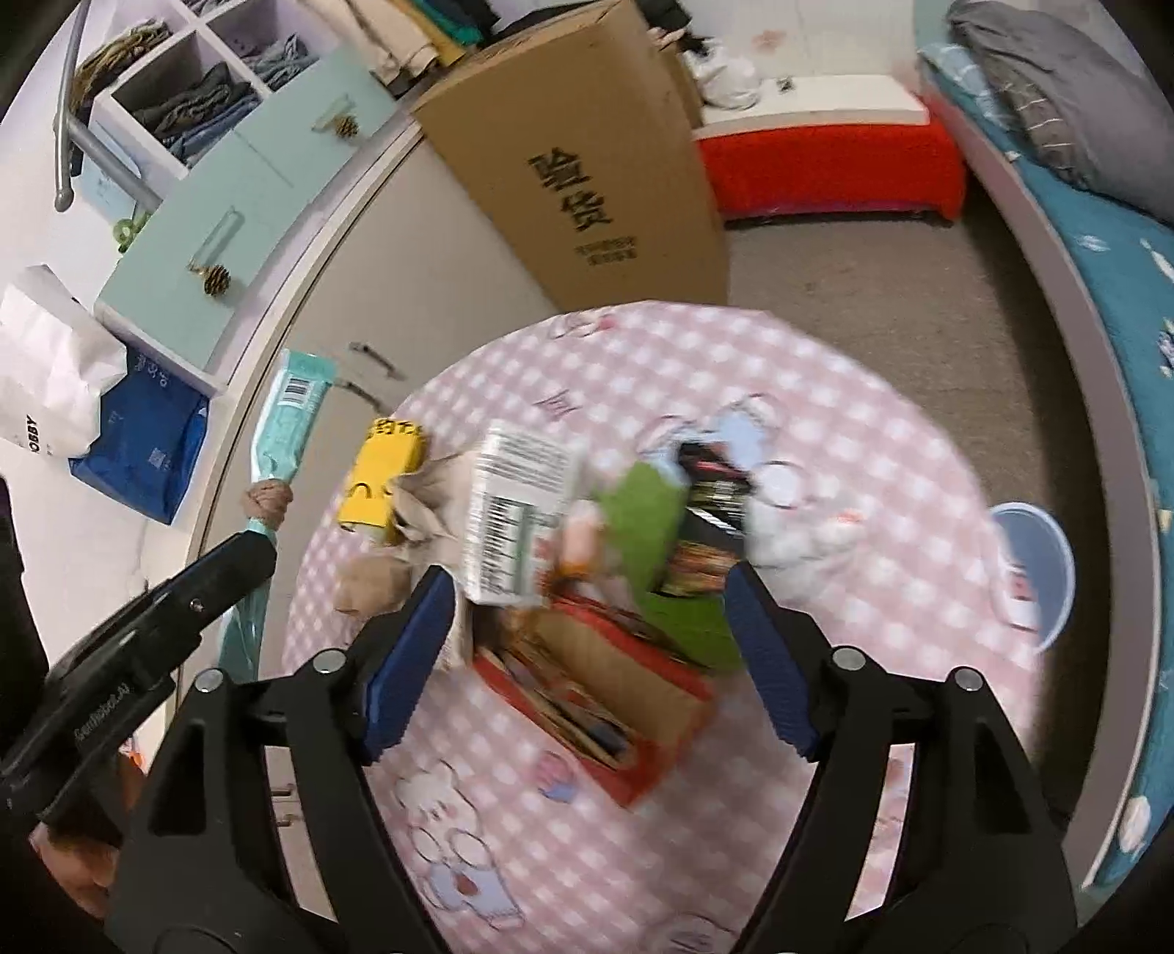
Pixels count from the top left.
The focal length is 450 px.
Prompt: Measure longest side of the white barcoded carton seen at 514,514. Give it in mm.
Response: 75mm

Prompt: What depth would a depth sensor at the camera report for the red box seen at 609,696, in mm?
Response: 184mm

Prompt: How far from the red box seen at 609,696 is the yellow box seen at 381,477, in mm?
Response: 221mm

